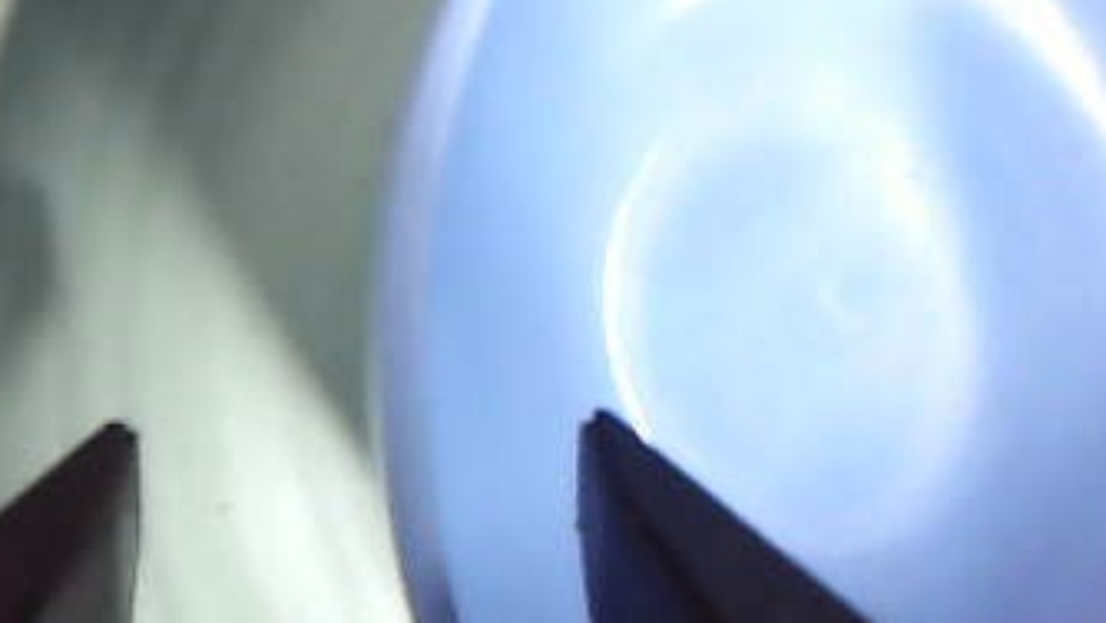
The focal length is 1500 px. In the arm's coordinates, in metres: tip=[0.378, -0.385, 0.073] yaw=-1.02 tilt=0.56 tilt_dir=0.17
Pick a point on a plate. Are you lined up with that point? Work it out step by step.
Plate: pixel (153, 183)
Going straight down, the gripper lands at: (377, 463)
Offset right in the image ≈ -0.016 m
Offset up in the image ≈ 0.025 m
Image right, in the arm's axes = (cos(yaw), sin(yaw)) = (cos(-1.02), sin(-1.02)) = (0.523, -0.852)
Image up, in the arm's axes = (-sin(yaw), cos(yaw)) = (0.852, 0.523)
Move = offset right × image right + offset up × image up = -0.016 × (0.523, -0.852) + 0.025 × (0.852, 0.523) = (0.013, 0.027) m
Target = tip + move = (0.378, -0.385) + (0.013, 0.027) = (0.391, -0.358) m
Distance to move = √(0.013² + 0.027²) = 0.030 m
Lined up (within 0.02 m)? 0.030 ≥ 0.02, so no
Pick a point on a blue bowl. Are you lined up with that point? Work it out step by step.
Blue bowl: pixel (905, 124)
Going straight down, the gripper lands at: (377, 463)
Offset right in the image ≈ 0.069 m
Offset up in the image ≈ 0.034 m
Image right, in the arm's axes = (cos(yaw), sin(yaw)) = (cos(-1.02), sin(-1.02)) = (0.523, -0.852)
Image up, in the arm's axes = (-sin(yaw), cos(yaw)) = (0.852, 0.523)
Move = offset right × image right + offset up × image up = 0.069 × (0.523, -0.852) + 0.034 × (0.852, 0.523) = (0.065, -0.041) m
Target = tip + move = (0.378, -0.385) + (0.065, -0.041) = (0.443, -0.426) m
Distance to move = √(0.065² + (-0.041)²) = 0.077 m
Lined up (within 0.02 m)? 0.077 ≥ 0.02, so no
